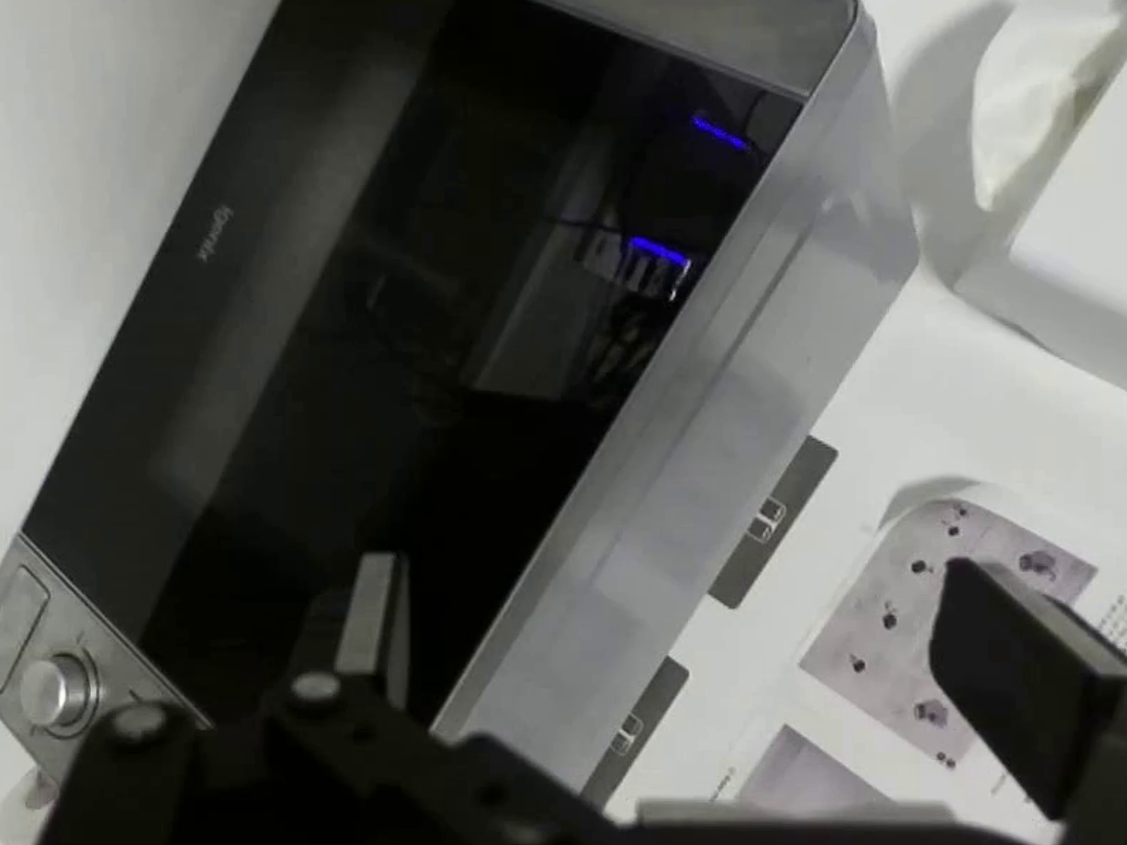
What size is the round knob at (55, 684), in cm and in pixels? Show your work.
Real span ≈ 3.1 cm
Endpoints: (55, 656), (55, 728)
Apparent span = 728 - 656 = 72 px
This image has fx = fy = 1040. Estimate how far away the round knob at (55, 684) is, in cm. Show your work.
Depth = focal length × real span / apparent span = 1040 × 3.1 / 72 = 44.8 cm
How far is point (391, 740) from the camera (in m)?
0.106
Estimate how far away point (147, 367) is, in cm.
47.7
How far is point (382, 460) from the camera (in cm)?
40.0
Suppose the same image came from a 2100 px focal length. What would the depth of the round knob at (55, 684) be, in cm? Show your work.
Depth = focal length × real span / apparent span = 2100 × 3.1 / 72 = 90.4 cm
